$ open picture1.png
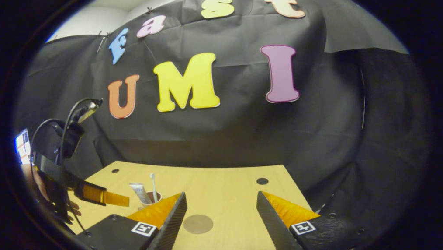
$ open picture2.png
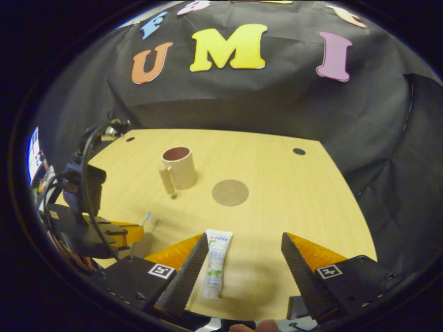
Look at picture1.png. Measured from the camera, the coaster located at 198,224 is 32.1 cm away.
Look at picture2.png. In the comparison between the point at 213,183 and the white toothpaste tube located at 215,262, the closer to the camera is the white toothpaste tube located at 215,262.
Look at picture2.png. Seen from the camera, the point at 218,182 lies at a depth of 41.2 cm.
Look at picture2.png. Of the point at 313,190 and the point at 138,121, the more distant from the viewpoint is the point at 138,121.
